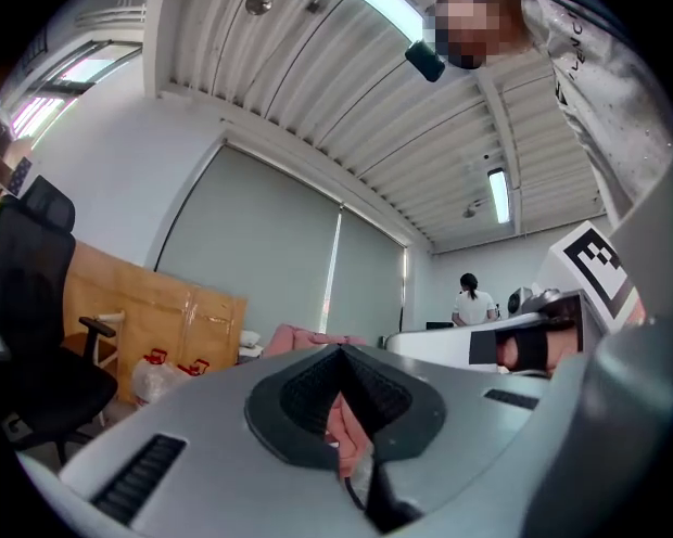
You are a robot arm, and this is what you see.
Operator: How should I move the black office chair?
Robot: Hold its backrest and roll it gently.
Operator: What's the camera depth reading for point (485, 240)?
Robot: ~8.8 feet
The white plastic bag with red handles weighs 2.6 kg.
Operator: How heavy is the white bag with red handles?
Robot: It weighs 2.6 kg.
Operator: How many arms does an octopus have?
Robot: An octopus has eight arms.
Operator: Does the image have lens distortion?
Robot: Yes, the view is strongly curved, like a fisheye lens, with dark corners.
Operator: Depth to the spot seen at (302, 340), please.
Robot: ~3.4 feet
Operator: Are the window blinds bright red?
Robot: No, the blinds are grey.
